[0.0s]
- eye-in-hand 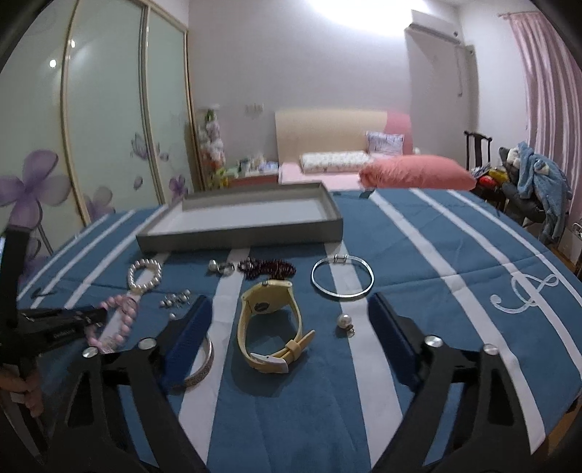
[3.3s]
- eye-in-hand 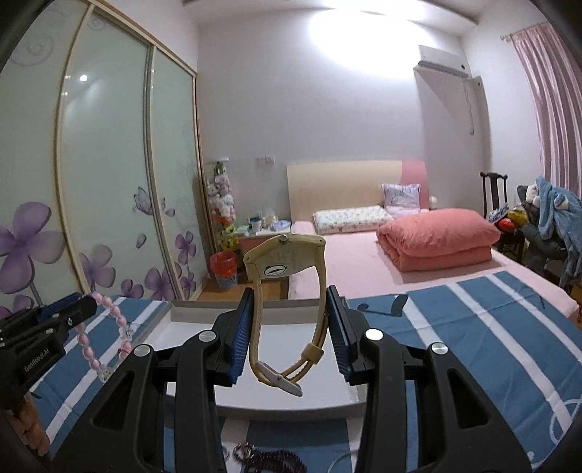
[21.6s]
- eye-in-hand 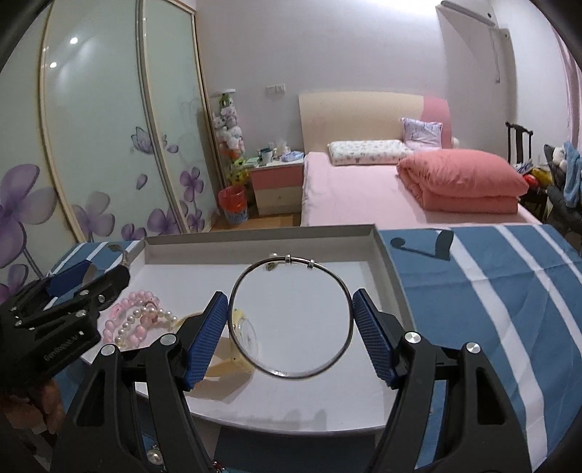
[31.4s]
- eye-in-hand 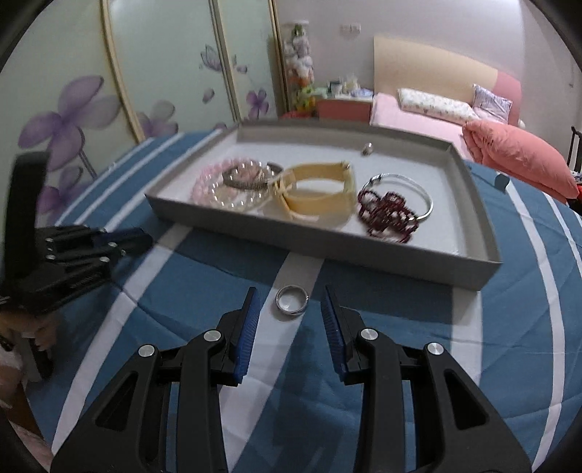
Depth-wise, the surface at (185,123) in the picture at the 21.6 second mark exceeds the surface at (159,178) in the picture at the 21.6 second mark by 9.0 in.
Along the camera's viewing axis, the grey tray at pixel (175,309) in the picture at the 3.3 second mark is 14.8 in out.
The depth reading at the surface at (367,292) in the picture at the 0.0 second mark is 8.6 in.
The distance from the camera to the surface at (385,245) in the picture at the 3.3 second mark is 53.6 in.
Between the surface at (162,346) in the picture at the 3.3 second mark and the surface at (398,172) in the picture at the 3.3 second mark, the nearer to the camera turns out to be the surface at (162,346) in the picture at the 3.3 second mark.
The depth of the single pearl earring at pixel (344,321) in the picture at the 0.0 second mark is 7.0 in.
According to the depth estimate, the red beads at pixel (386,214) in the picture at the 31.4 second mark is 7.0 in from the camera.
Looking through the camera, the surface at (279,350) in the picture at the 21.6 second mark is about 6.5 in away.
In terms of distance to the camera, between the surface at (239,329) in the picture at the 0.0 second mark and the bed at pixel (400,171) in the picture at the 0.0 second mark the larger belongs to the bed at pixel (400,171) in the picture at the 0.0 second mark.
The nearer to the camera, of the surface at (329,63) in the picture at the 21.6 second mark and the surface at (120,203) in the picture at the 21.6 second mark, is the surface at (120,203) in the picture at the 21.6 second mark.
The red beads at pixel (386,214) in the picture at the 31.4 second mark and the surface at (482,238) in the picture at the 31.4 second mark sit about 3.5 in from each other.
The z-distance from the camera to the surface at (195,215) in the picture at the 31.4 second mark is 7.3 in.
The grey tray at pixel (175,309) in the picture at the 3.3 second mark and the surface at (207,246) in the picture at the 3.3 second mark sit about 77.6 in from each other.
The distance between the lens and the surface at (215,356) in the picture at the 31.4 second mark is 2.8 in.
